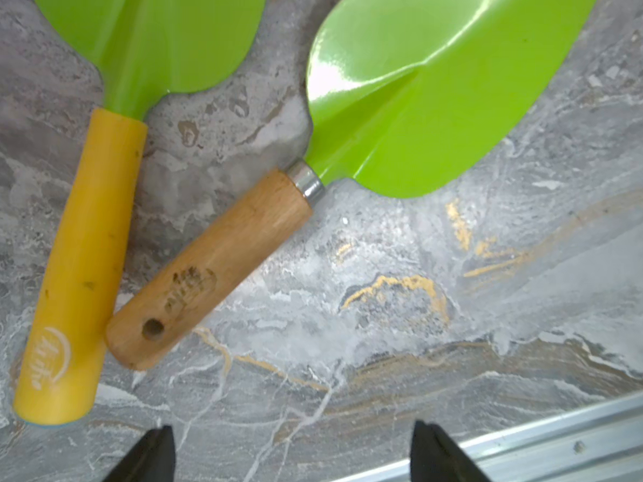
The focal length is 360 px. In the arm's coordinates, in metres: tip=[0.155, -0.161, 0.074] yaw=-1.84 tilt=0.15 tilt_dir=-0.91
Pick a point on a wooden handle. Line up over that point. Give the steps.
Wooden handle: pixel (217, 261)
Where the gripper would land: (278, 304)
Error right in the picture ≈ -0.020 m
Error up in the picture ≈ 0.032 m
Picture right, in the arm's axes = (cos(yaw), sin(yaw)) = (cos(-1.84), sin(-1.84)) = (-0.266, -0.964)
Picture up, in the arm's axes = (-sin(yaw), cos(yaw)) = (0.964, -0.266)
Move = error right · picture right + error up · picture up = -0.020 · (-0.266, -0.964) + 0.032 · (0.964, -0.266) = (0.036, 0.011) m
Goal = tip + move = (0.155, -0.161) + (0.036, 0.011) = (0.191, -0.150) m
Distance to move = √(0.036² + 0.011²) = 0.038 m
Already lined up (within 0.02 m)? 0.038 ≥ 0.02, so no
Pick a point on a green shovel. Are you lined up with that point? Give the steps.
Green shovel: pixel (440, 47)
Where the gripper would land: (278, 304)
Error right in the picture ≈ 0.055 m
Error up in the picture ≈ 0.093 m
Picture right, in the arm's axes = (cos(yaw), sin(yaw)) = (cos(-1.84), sin(-1.84)) = (-0.266, -0.964)
Picture up, in the arm's axes = (-sin(yaw), cos(yaw)) = (0.964, -0.266)
Move = error right · picture right + error up · picture up = 0.055 · (-0.266, -0.964) + 0.093 · (0.964, -0.266) = (0.075, -0.078) m
Goal = tip + move = (0.155, -0.161) + (0.075, -0.078) = (0.230, -0.239) m
Distance to move = √(0.075² + (-0.078)²) = 0.108 m
Lined up (within 0.02 m)? 0.108 ≥ 0.02, so no
